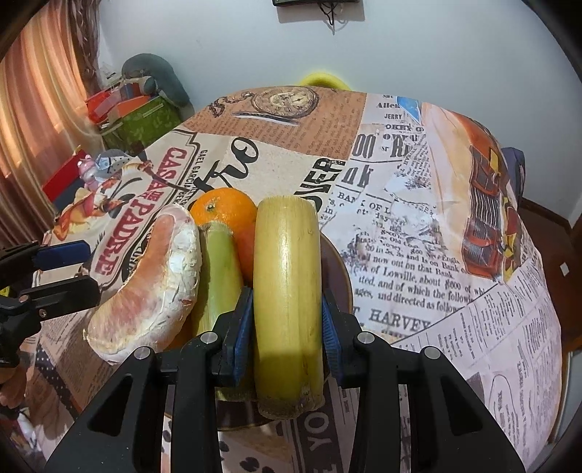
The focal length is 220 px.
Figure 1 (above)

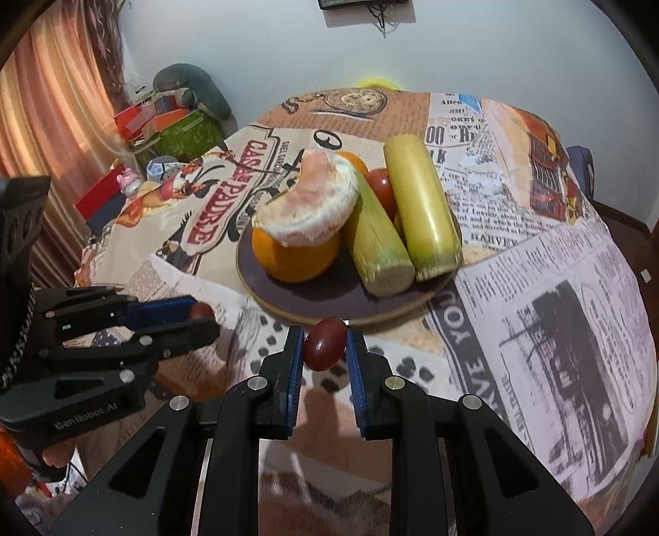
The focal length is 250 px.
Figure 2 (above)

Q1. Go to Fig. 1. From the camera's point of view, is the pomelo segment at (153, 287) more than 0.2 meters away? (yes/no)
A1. no

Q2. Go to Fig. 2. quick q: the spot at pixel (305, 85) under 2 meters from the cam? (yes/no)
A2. yes

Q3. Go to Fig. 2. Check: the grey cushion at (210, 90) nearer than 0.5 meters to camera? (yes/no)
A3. no

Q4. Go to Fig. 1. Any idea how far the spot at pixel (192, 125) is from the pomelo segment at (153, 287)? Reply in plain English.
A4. Roughly 0.390 meters in a straight line.

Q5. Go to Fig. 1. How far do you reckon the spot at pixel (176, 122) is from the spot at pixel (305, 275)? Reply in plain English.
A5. It's about 1.650 meters.

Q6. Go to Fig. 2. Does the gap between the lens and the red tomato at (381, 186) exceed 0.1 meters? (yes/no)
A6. yes

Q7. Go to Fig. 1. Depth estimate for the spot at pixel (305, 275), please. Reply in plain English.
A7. 0.100 meters, roughly.

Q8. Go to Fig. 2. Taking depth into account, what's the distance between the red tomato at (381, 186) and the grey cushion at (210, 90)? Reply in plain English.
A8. Around 1.493 meters.

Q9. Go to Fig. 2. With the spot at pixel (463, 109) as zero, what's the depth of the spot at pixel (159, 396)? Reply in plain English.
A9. Something like -0.203 meters.

